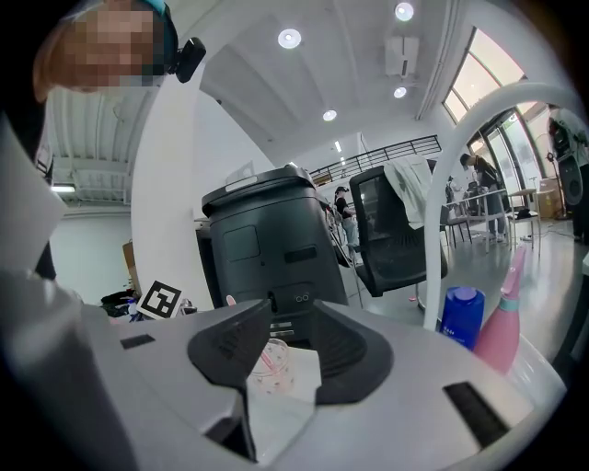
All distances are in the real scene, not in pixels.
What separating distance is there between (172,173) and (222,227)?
0.323 m

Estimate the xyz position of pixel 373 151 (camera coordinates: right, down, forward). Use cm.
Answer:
(310.7, -325.3, 467.0)

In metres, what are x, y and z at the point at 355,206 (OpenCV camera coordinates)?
(0.283, -0.123, 0.616)

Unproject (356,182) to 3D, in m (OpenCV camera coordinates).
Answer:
(0.269, -0.221, 0.564)

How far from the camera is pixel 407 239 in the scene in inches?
22.29

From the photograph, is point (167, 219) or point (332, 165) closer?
point (167, 219)

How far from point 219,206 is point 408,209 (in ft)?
2.542

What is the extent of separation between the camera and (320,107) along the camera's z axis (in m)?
3.907

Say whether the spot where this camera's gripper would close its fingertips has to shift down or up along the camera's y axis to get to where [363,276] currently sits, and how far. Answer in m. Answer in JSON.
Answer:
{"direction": "down", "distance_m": 0.218}

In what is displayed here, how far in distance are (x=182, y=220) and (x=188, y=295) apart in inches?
11.63

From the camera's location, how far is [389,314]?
91.2 centimetres

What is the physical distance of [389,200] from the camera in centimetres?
54.0

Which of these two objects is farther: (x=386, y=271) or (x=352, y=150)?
(x=352, y=150)

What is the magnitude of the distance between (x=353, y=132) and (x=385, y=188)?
20.446 ft

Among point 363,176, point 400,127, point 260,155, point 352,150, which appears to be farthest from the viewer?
point 352,150

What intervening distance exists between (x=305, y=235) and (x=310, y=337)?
0.407m

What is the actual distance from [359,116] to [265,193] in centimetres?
618.3

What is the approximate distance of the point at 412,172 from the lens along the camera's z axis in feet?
1.375

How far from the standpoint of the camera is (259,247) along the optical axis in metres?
0.515

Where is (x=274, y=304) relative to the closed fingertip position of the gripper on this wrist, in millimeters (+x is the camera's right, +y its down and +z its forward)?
(-73, 226, 391)

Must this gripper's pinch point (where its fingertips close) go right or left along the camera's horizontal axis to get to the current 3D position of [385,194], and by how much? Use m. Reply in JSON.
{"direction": "right", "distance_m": 0.401}

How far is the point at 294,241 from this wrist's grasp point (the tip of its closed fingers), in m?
0.401

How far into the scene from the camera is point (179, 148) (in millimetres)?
472

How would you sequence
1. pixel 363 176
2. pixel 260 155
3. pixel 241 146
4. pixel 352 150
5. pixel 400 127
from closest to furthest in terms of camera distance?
pixel 363 176 < pixel 241 146 < pixel 260 155 < pixel 400 127 < pixel 352 150

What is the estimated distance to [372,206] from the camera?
58.4cm

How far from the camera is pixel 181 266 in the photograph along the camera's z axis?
1.410ft
